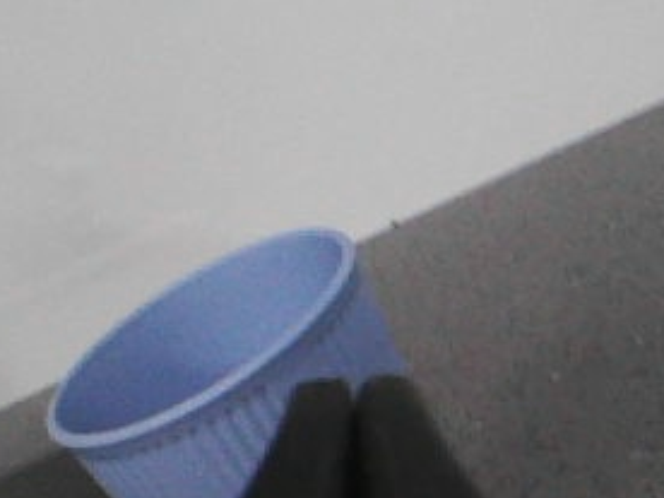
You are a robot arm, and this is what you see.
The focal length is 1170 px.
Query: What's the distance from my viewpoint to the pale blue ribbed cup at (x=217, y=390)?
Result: 25.2 cm
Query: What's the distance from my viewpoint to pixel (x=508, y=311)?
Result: 46.6 cm
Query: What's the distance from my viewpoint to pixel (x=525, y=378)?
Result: 41.4 cm
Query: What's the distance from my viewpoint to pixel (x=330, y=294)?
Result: 26.3 cm
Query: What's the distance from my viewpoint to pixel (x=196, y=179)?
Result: 61.2 cm
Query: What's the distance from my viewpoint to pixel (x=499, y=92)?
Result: 59.5 cm
